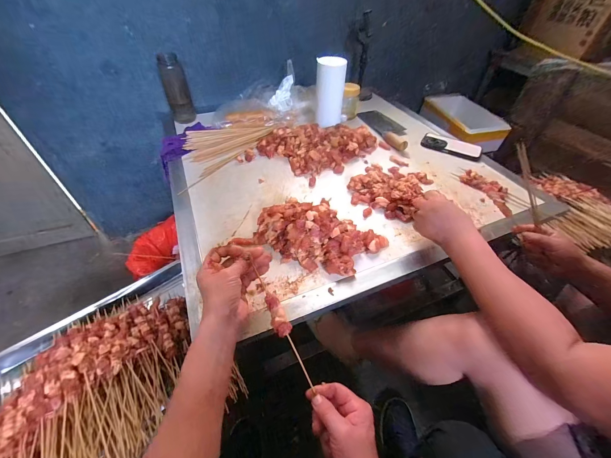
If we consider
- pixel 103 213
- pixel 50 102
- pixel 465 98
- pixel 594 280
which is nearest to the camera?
pixel 594 280

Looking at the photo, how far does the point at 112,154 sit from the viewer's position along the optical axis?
0.95 meters

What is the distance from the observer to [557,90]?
3.220 feet

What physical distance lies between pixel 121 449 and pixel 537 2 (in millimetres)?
1911

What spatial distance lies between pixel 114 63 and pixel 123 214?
58.9cm

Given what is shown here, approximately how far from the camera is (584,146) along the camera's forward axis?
3.512 ft

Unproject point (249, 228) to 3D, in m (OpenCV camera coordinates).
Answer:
(-0.122, -0.001, 0.568)

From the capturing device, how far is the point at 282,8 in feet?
2.75

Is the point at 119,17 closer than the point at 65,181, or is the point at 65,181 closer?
the point at 119,17

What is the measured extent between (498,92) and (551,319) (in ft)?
4.25

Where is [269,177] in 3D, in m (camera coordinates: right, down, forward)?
(-0.094, -0.136, 0.690)

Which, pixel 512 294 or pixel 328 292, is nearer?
pixel 512 294

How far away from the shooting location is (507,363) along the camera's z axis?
1.263ft

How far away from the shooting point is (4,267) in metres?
1.03

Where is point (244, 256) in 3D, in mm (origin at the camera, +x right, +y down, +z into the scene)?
(-96, 43, 417)

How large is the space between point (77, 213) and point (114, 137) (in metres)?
0.42

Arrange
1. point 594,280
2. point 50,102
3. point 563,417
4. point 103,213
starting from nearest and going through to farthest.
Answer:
point 563,417 → point 594,280 → point 50,102 → point 103,213

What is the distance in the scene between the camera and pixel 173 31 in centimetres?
77.2

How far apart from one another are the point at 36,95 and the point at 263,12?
2.392ft

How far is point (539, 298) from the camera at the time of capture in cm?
36.3

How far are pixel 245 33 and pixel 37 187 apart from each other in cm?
95.6

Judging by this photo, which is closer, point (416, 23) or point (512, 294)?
point (512, 294)

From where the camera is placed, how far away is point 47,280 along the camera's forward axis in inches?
40.51
